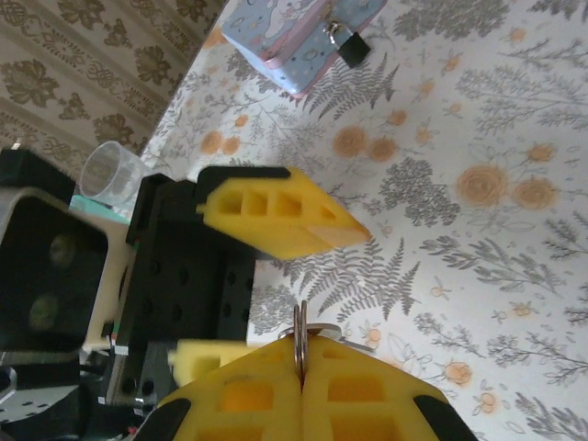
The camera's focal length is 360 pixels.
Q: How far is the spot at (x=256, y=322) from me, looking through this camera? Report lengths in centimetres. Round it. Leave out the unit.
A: 39
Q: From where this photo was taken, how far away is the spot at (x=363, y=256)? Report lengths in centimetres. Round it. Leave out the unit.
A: 35
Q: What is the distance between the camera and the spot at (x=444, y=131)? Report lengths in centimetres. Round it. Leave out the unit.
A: 36
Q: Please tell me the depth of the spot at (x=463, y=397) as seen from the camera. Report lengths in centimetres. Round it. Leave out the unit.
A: 28
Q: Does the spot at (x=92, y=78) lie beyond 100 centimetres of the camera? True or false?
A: False.
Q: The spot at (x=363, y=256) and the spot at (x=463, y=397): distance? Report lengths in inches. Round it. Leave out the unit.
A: 6
